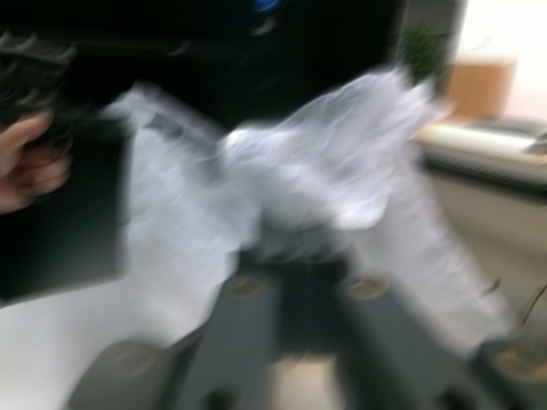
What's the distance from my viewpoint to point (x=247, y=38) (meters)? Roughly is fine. Its depth is about 1.6 meters.
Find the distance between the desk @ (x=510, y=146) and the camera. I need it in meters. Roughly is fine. It's roughly 1.5 meters from the lens.
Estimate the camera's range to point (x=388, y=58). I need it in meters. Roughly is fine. Around 1.3 meters.
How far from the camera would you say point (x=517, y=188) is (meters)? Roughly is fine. About 1.0 meters.
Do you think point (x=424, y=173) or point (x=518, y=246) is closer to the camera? Point (x=518, y=246) is closer to the camera.
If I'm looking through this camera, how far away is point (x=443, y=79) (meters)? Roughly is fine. Around 5.4 meters.
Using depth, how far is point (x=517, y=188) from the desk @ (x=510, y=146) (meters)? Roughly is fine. Looks like 0.6 meters.
